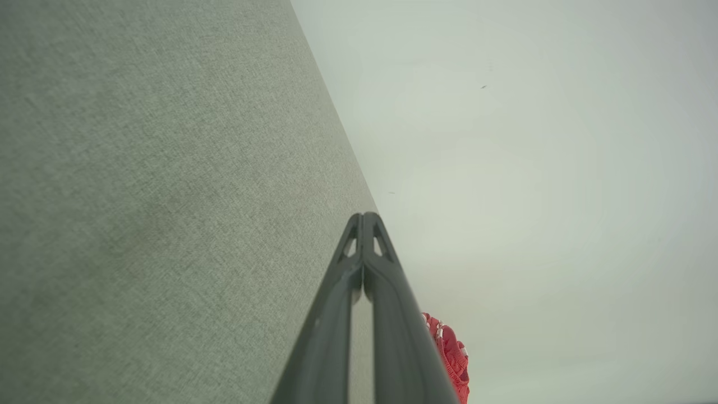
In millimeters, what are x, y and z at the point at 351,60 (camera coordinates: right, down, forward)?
(-16, -260, 454)

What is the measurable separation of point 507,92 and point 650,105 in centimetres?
23.8

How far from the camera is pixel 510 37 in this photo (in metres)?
0.41

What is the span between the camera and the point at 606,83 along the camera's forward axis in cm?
42.1

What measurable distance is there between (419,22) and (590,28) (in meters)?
0.26

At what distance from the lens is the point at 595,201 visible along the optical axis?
50.9cm

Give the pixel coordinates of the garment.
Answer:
[451, 359]

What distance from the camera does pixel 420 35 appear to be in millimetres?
427

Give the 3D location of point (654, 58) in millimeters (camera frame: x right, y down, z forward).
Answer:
(460, -246, 395)

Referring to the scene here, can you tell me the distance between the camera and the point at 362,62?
17.79 inches

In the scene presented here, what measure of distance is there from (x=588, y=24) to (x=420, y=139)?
0.988 feet

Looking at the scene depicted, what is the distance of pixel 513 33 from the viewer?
412mm

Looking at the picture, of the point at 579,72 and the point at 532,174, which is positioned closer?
the point at 579,72

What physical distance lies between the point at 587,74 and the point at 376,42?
34.2 centimetres

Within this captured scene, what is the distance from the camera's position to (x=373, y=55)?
0.45 metres

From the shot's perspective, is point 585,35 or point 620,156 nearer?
point 585,35

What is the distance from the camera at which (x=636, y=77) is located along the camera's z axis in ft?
1.35

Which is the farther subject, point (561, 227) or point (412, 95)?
point (561, 227)
